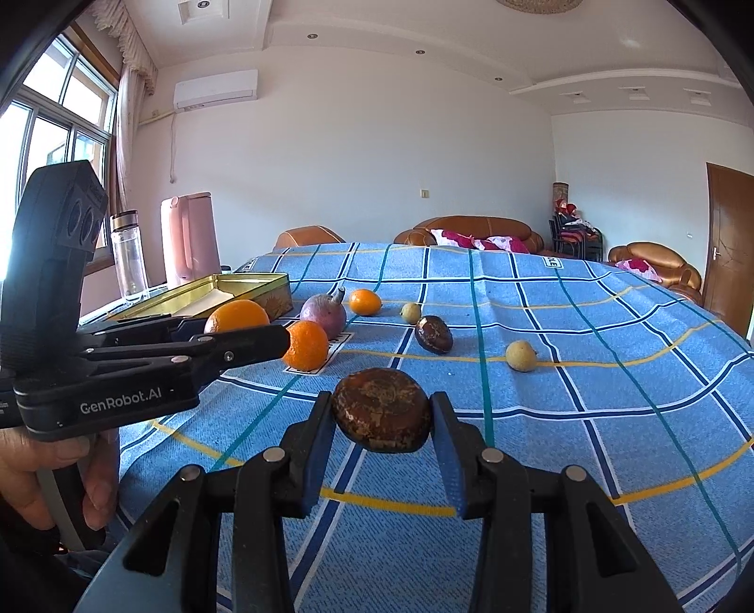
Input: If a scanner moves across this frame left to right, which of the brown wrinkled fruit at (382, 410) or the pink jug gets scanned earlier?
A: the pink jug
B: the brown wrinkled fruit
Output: A
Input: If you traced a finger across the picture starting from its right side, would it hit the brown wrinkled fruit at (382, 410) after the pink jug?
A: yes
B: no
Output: B
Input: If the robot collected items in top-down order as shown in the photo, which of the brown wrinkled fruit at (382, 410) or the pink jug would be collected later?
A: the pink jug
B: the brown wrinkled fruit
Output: B
